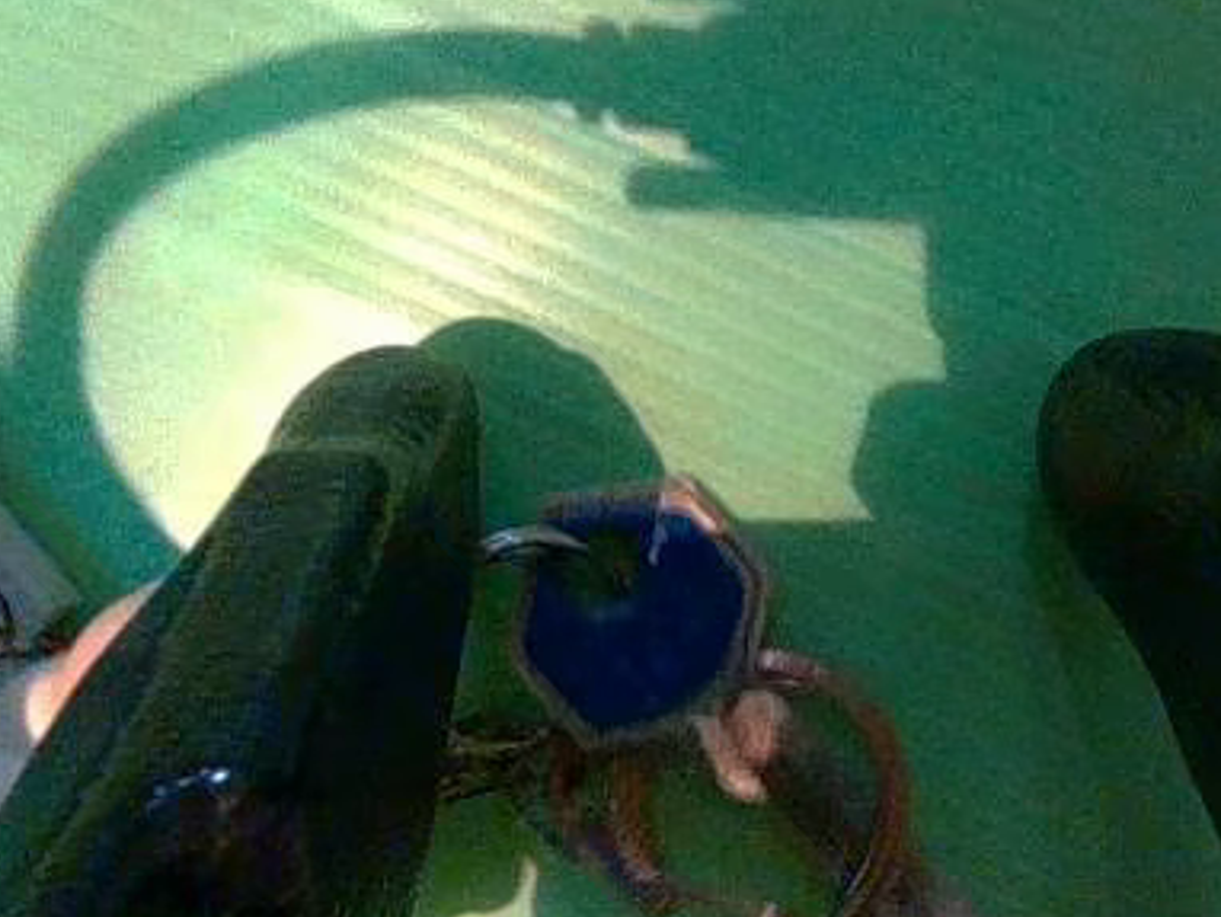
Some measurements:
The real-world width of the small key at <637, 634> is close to 0.02 meters.
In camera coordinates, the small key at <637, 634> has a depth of 0.10 meters.
